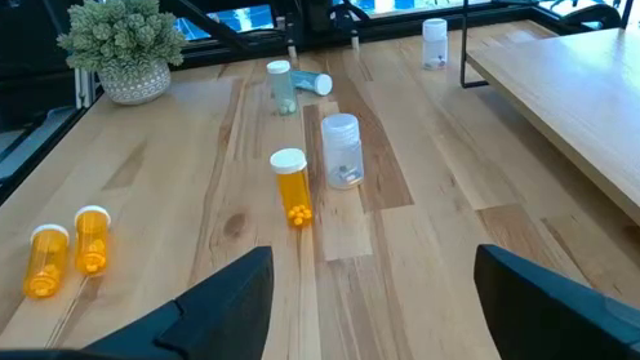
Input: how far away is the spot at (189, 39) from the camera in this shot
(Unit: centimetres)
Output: It's roughly 78.3cm from the lens.
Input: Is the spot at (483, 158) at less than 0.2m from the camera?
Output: No.
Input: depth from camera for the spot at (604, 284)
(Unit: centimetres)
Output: The spot at (604, 284) sits about 25.7cm away.
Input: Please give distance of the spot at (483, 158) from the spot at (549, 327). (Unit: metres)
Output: Around 0.343m, point to point.
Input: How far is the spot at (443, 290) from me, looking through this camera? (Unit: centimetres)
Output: The camera is 27.2cm from the spot at (443, 290).
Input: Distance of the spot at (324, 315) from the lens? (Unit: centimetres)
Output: I'd say 27.0cm.
